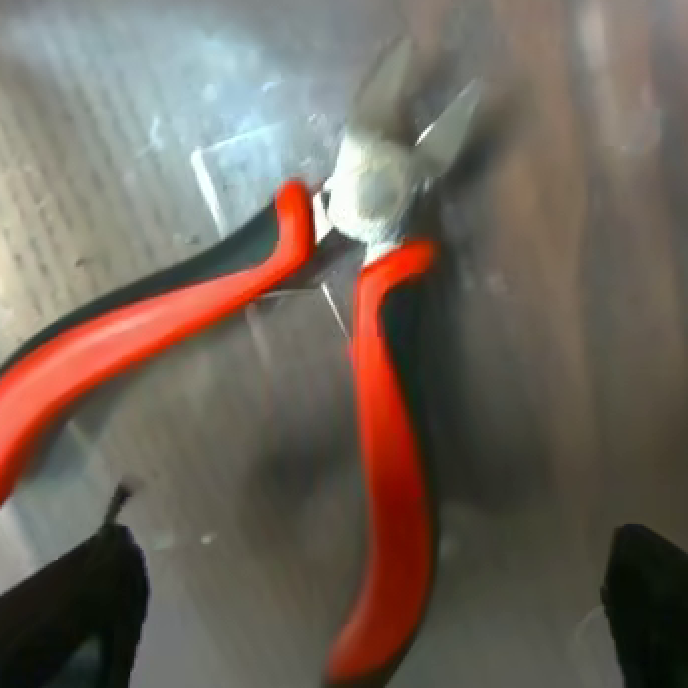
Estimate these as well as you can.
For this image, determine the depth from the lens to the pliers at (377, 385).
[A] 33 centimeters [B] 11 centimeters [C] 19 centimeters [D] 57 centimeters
[B] 11 centimeters
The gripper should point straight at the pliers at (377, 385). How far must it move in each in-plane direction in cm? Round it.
0 centimeters to the right, 2 centimeters up
